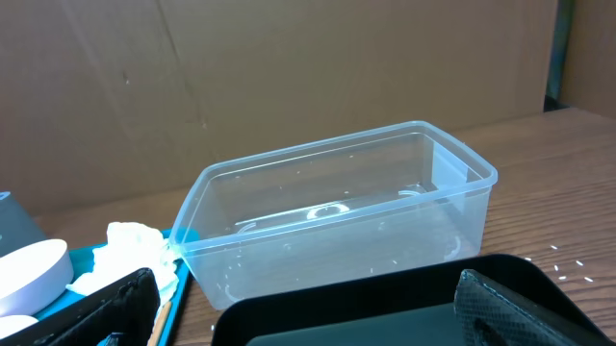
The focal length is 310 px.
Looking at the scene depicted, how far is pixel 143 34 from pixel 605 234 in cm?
67.8

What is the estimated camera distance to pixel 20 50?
51.8cm

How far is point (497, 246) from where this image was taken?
0.332 m

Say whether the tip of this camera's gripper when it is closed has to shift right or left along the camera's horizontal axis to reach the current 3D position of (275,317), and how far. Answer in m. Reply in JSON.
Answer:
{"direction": "left", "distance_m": 0.027}

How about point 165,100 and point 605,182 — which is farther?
point 165,100

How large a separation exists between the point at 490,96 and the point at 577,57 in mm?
157

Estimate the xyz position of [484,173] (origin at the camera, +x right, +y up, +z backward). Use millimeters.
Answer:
(170, -2, -295)

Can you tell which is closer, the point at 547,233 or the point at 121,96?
the point at 547,233

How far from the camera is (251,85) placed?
0.565 m

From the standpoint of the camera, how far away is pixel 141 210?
590 millimetres

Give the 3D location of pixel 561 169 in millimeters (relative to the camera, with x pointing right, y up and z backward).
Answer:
(359, 3, -432)

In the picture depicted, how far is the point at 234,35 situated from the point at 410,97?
1.112 feet

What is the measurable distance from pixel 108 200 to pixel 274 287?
51.4 centimetres

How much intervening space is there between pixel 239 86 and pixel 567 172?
0.524m

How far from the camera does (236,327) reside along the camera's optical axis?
281 mm

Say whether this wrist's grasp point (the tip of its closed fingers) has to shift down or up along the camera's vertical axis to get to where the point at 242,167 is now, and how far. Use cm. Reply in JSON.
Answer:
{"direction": "up", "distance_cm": 4.0}

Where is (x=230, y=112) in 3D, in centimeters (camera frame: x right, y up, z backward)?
(-14.0, 11.1, -58.6)

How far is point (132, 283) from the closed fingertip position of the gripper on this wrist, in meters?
0.048

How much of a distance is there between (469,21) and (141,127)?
0.623 meters

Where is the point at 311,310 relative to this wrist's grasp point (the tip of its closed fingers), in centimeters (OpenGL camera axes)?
(0.6, -9.2, -18.7)

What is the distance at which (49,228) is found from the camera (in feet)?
1.962

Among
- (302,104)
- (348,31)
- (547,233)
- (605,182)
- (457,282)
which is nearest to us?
(457,282)

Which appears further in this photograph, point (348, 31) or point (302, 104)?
point (302, 104)

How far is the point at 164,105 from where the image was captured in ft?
1.876

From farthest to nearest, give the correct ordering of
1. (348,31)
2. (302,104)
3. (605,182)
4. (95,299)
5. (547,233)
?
1. (302,104)
2. (348,31)
3. (605,182)
4. (547,233)
5. (95,299)

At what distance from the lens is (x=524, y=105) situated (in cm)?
61.2

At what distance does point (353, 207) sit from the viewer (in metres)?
0.456
